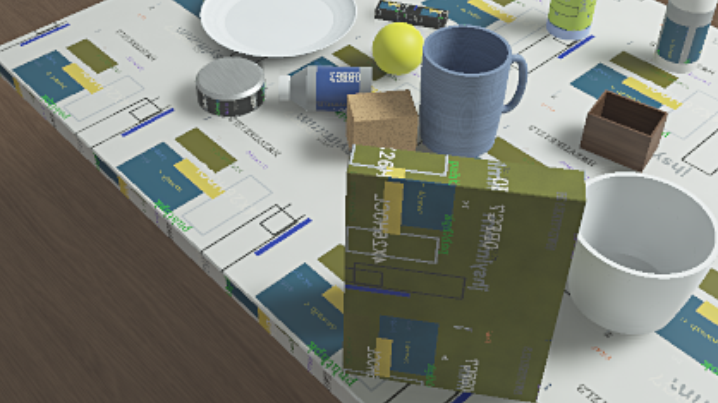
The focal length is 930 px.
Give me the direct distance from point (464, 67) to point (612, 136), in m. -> 0.181 m
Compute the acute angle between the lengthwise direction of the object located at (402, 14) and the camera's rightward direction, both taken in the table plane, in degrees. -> 16°
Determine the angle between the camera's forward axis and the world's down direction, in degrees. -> 45°
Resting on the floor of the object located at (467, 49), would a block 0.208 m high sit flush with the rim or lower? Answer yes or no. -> no
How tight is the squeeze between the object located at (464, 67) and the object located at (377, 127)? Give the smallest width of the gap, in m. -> 0.010 m
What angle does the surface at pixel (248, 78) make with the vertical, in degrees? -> 89°
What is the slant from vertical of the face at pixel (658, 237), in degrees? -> 11°
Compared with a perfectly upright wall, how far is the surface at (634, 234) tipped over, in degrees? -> 11°
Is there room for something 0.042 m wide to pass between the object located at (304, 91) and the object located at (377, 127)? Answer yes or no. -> no
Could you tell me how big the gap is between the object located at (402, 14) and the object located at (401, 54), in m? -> 0.073 m
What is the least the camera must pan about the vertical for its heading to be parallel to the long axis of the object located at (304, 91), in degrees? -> 89°
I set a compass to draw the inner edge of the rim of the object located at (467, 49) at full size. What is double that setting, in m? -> 0.088 m
